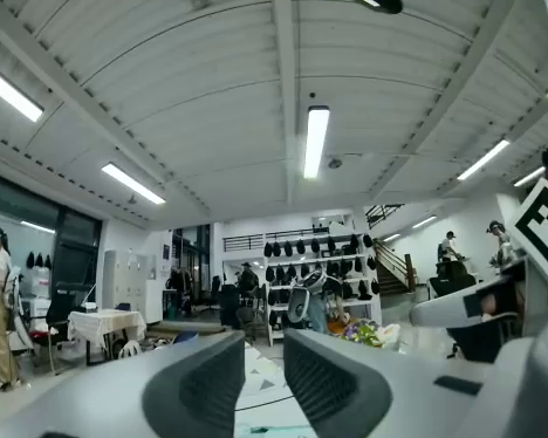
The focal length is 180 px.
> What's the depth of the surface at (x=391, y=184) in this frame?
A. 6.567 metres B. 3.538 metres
B
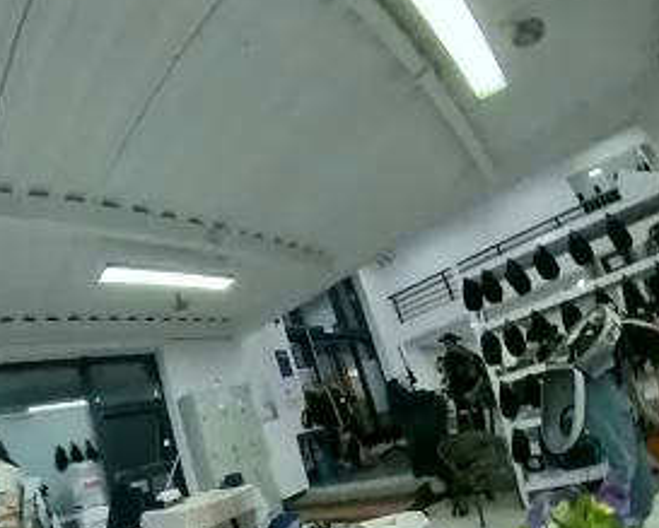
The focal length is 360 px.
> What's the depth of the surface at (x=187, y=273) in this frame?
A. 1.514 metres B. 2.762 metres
B
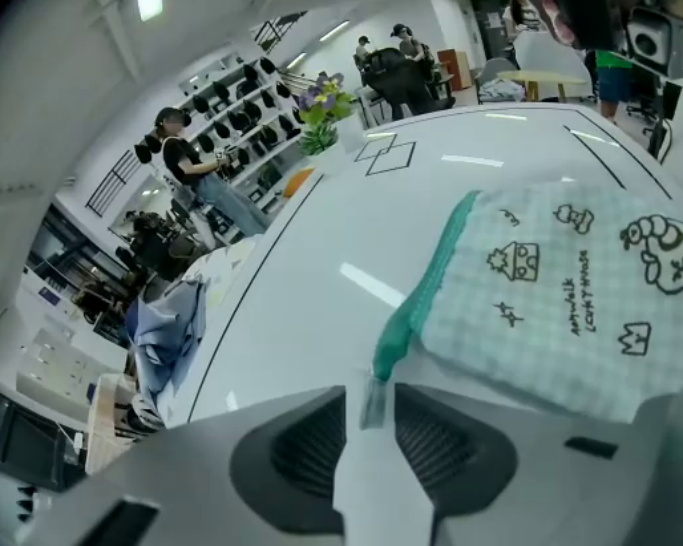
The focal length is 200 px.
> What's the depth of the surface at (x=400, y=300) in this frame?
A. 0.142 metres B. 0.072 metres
A
